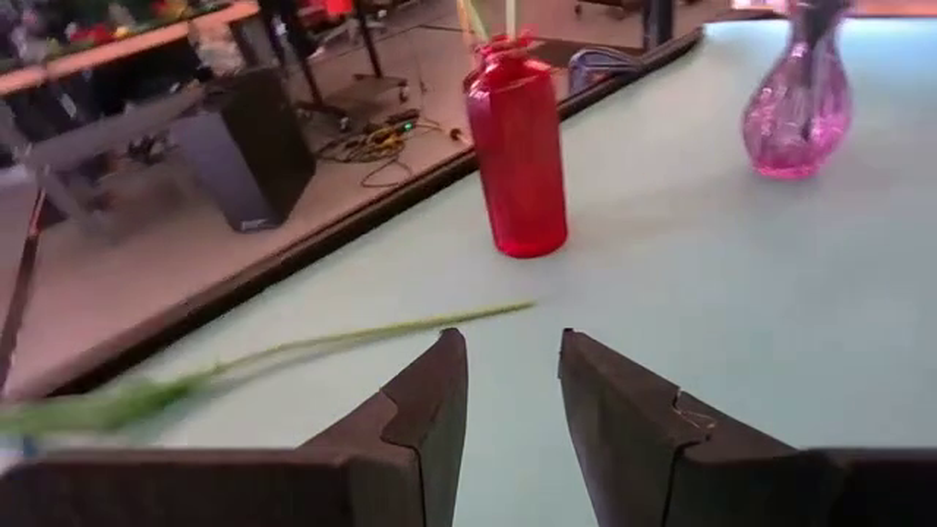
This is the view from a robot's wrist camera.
Measure longest side of the red vase at (508, 87).
about 5.2 inches
how wide the red vase at (508, 87) is?
about 1.9 inches
The pink vase at (798, 111) or the red vase at (508, 87): which one is farther away from the camera?
the pink vase
From the pink vase at (798, 111), how far is the red vase at (508, 87)?
about 7.5 inches
